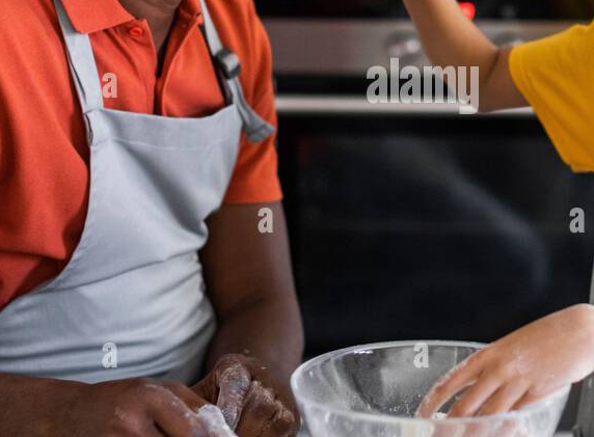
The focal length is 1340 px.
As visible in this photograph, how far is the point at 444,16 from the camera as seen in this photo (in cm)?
155

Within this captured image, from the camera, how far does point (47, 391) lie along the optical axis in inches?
43.0

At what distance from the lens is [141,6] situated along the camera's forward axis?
1418 millimetres

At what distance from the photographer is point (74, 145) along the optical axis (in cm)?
131

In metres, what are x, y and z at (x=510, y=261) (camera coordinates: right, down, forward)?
(0.35, 0.07, 2.22)

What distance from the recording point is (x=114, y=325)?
1353 mm

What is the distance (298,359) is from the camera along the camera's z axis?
1.46 metres

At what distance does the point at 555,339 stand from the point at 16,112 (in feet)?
1.79

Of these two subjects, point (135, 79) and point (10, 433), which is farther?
point (135, 79)

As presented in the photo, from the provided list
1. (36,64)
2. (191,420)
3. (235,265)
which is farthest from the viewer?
(235,265)

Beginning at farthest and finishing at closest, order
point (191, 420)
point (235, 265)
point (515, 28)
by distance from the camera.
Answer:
point (515, 28), point (235, 265), point (191, 420)

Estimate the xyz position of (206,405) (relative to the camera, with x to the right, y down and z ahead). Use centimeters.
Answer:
(-7, 14, 104)

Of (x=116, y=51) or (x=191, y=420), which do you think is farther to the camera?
(x=116, y=51)

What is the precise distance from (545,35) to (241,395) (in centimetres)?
129

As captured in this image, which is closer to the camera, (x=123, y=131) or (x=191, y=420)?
(x=191, y=420)

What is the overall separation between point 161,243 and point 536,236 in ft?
3.23

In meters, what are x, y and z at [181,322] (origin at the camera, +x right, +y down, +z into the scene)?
(-0.12, 0.11, 1.43)

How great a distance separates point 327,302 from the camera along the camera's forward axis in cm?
227

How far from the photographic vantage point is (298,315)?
1516 mm

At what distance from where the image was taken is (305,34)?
7.35 feet

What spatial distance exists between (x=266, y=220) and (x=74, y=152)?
1.01 ft

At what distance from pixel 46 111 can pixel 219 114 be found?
0.74ft

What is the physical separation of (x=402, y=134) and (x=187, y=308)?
34.0 inches
